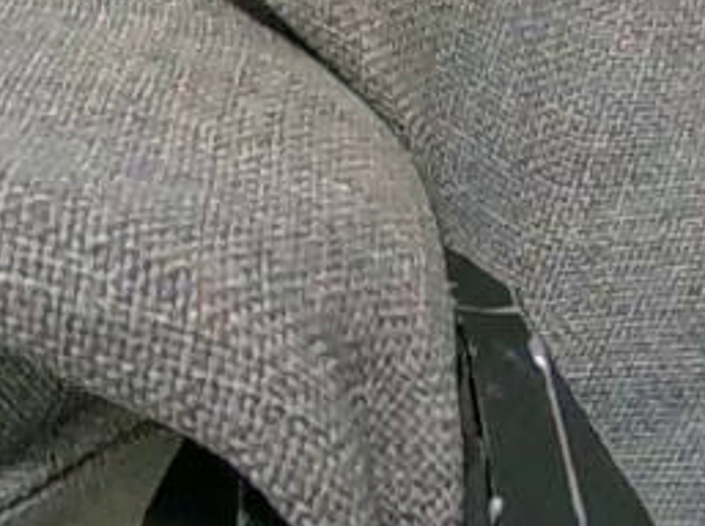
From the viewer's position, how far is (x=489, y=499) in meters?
0.074

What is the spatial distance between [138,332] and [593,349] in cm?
5.4

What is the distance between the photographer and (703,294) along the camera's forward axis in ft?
0.348

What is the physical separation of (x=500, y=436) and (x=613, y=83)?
0.048 m

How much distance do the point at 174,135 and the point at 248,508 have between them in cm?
2.6

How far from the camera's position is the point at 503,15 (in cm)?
11.0

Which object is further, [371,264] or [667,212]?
[667,212]

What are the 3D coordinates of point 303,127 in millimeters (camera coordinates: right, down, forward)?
(-4, -10, 84)

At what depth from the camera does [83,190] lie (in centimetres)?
6.9

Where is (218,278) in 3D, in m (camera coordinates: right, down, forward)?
(-0.008, 0.001, 0.067)

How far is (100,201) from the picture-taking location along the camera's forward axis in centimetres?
6.8

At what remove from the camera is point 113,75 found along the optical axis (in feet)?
0.275

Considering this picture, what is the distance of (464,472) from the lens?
0.255ft

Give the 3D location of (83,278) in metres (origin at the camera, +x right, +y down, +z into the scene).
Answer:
(-0.016, 0.001, 0.066)

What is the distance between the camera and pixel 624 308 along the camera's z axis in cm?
10.7

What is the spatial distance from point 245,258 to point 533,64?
5.2 centimetres

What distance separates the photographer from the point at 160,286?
2.61 inches

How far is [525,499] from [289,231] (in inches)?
0.91

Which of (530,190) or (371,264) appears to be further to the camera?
(530,190)

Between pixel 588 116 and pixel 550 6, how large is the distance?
0.012m

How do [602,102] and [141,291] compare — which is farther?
[602,102]
